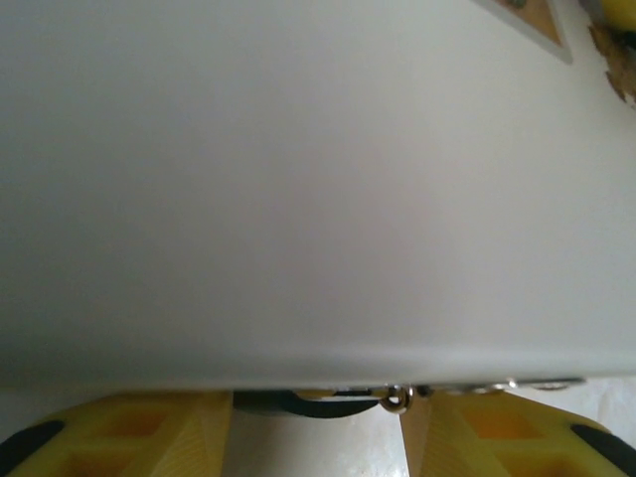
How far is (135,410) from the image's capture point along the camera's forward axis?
0.234 feet

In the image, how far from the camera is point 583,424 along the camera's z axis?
2.54 inches

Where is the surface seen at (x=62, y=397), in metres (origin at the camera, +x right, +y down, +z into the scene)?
(-0.055, 0.034, 0.085)

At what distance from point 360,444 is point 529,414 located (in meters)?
0.060

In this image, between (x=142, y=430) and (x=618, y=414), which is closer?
(x=142, y=430)

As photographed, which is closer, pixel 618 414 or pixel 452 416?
pixel 452 416

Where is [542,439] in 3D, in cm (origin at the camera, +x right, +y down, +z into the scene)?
(3.6, 3.1, 6.0)

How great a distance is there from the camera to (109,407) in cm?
7.0

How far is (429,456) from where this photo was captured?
7.3cm

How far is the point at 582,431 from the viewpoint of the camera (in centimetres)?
6.2

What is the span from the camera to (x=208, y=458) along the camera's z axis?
7.7 cm

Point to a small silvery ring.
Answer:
[397,400]

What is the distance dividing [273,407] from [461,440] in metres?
0.054

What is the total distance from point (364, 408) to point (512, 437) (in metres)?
0.053

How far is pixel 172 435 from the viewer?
0.061 metres

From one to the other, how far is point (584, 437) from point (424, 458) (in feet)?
0.092

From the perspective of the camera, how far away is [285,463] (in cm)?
10.2

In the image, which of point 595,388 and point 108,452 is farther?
point 595,388
